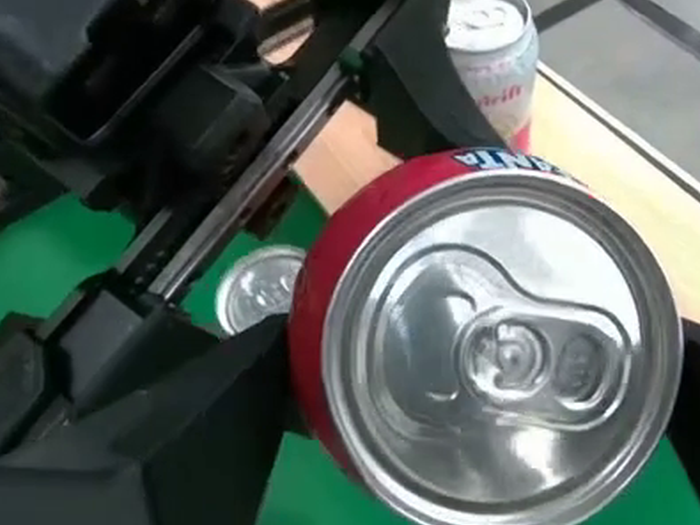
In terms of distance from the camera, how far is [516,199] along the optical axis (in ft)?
0.260

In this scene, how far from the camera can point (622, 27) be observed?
1588mm

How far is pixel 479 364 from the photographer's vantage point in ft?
0.262

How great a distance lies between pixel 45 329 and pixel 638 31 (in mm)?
1833

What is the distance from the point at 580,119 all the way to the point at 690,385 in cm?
36.0

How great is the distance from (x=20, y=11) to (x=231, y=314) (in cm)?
20.6

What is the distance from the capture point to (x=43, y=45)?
0.095m

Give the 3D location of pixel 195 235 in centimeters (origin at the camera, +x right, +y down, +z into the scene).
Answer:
(-3.9, -0.7, 15.6)

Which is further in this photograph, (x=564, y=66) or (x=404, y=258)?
(x=564, y=66)

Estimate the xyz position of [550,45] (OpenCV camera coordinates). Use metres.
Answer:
(0.586, -0.637, 1.606)

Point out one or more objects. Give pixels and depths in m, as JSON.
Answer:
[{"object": "shelf", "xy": [699, 211], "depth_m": 0.347}]

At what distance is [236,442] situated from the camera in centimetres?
8.2

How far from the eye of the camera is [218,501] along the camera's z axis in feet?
0.256

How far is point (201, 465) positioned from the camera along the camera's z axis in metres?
0.073

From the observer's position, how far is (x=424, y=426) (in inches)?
3.21

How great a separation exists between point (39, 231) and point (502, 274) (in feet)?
1.649

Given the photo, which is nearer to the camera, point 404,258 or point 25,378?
point 404,258

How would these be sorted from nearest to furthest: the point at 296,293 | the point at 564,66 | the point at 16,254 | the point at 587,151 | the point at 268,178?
the point at 296,293 → the point at 268,178 → the point at 587,151 → the point at 16,254 → the point at 564,66
